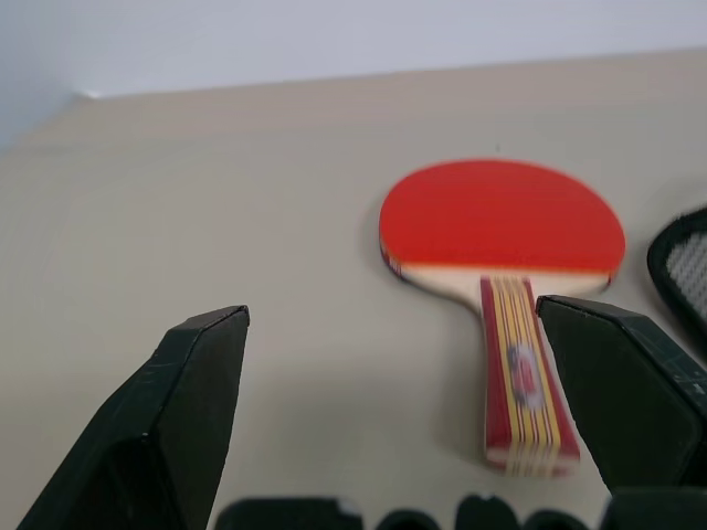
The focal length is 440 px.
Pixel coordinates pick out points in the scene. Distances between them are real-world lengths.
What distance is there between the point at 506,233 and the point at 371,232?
0.082 metres

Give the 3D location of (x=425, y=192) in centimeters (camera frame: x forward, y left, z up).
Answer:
(28.5, -4.7, 4.9)

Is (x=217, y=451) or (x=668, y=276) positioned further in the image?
(x=668, y=276)

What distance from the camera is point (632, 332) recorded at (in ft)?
0.237

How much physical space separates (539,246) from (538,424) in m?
0.113

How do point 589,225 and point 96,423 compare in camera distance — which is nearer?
point 96,423

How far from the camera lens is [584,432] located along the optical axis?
0.283 feet

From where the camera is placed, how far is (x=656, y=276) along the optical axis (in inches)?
8.55

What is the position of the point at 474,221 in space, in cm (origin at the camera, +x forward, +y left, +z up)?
(25.7, -7.1, 2.7)

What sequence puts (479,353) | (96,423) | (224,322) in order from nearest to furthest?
(96,423), (224,322), (479,353)

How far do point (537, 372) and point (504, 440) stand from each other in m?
0.033

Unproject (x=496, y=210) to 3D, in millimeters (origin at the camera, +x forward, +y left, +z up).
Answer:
(265, -87, 35)

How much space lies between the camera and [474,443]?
16.8cm

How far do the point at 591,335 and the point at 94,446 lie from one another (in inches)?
3.31

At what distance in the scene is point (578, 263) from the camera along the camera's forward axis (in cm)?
22.3

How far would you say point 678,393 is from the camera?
2.42 inches

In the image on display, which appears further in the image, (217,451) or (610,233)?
(610,233)

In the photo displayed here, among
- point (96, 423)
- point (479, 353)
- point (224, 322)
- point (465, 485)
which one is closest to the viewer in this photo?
point (96, 423)

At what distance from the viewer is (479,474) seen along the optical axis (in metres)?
0.158

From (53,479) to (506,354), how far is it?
0.518ft

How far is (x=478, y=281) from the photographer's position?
0.221m

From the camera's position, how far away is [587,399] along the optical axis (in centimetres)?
8.5

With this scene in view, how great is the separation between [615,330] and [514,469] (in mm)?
104
